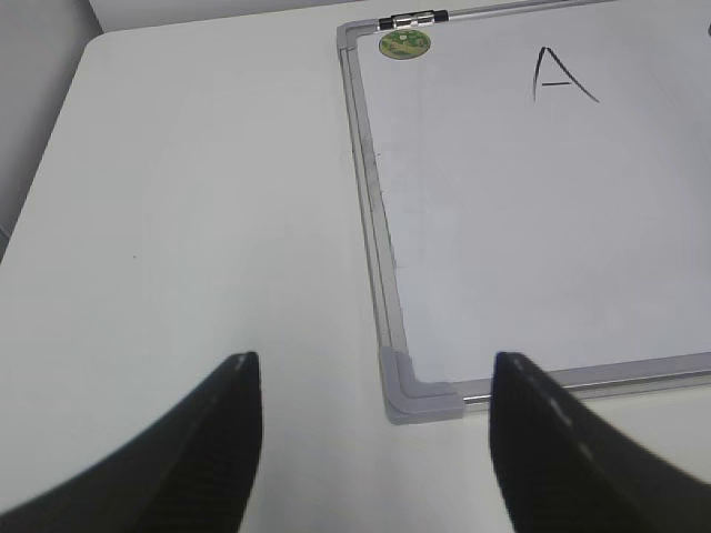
Q: Q: distance between the point at (462, 300) and the point at (93, 213)? [inches] Round it. Digits only.
A: 13
Q: What distance separates the point at (489, 261) from the camera? [inches] Round it. Digits only.
A: 16
Q: How long would a straight line from the point at (489, 261) to the point at (700, 37) be? [inches] Round it. Digits only.
A: 14
Q: distance camera the point at (93, 213)
[inches] Round it. Digits only.
A: 19
Q: Say the depth of the point at (462, 300). [inches] Round it. Digits only.
A: 15
Q: What is the direct line distance between the point at (374, 350) and the point at (284, 241)? [inches] Round it. Digits only.
A: 5
Q: How far off is the point at (700, 37) from whoever took this picture? [inches] Round it. Digits only.
A: 21
